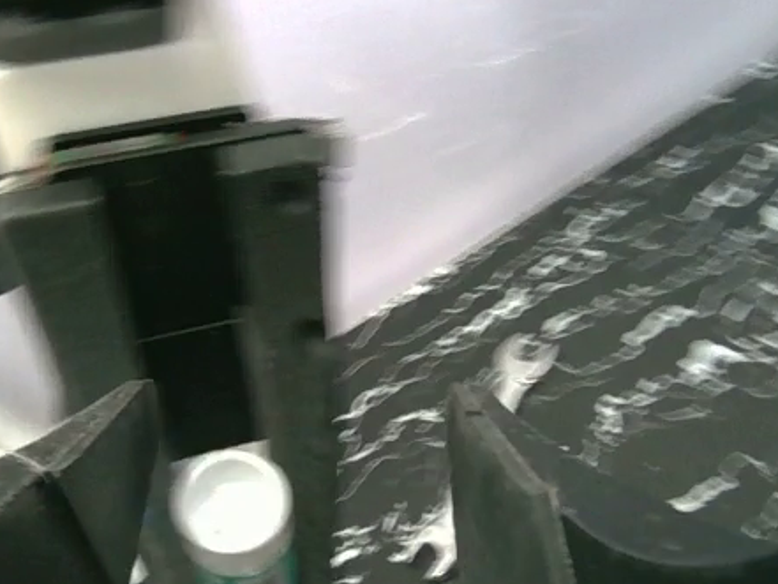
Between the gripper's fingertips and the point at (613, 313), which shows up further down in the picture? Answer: the gripper's fingertips
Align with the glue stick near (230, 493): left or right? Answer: left
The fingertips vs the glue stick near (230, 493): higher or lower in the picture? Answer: higher
